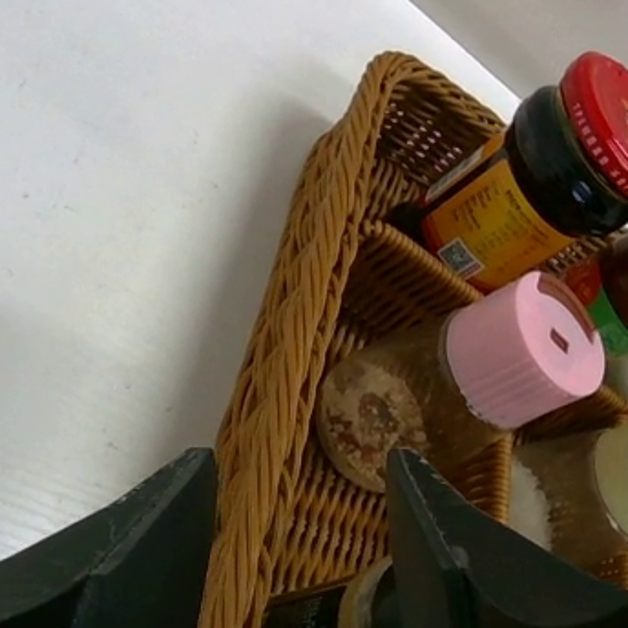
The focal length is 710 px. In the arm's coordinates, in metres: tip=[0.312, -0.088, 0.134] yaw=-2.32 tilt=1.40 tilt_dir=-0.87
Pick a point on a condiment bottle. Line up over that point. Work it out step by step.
Condiment bottle: pixel (437, 389)
Going straight down, the gripper lands at: (88, 572)
Gap right in the picture ≈ 0.090 m
Gap up in the picture ≈ 0.063 m
Picture right, in the arm's axes = (cos(yaw), sin(yaw)) = (cos(-2.32), sin(-2.32)) = (-0.681, -0.732)
Picture up, in the arm's axes = (-sin(yaw), cos(yaw)) = (0.732, -0.681)
Move = gap right · picture right + gap up · picture up = 0.090 · (-0.681, -0.732) + 0.063 · (0.732, -0.681) = (-0.015, -0.109) m
Goal = tip + move = (0.312, -0.088) + (-0.015, -0.109) = (0.297, -0.197) m
Distance to move = √((-0.015)² + (-0.109)²) = 0.110 m
Lined up before the move (within 0.02 m)? 0.110 ≥ 0.02, so no
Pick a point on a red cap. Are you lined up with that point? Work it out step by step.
Red cap: pixel (619, 125)
Going straight down, the gripper lands at: (88, 572)
Gap right in the picture ≈ 0.125 m
Gap up in the picture ≈ 0.157 m
Picture right, in the arm's axes = (cos(yaw), sin(yaw)) = (cos(-2.32), sin(-2.32)) = (-0.681, -0.732)
Picture up, in the arm's axes = (-sin(yaw), cos(yaw)) = (0.732, -0.681)
Move = gap right · picture right + gap up · picture up = 0.125 · (-0.681, -0.732) + 0.157 · (0.732, -0.681) = (0.030, -0.198) m
Goal = tip + move = (0.312, -0.088) + (0.030, -0.198) = (0.342, -0.286) m
Distance to move = √(0.030² + (-0.198)²) = 0.200 m
Lined up (within 0.02 m)? 0.200 ≥ 0.02, so no
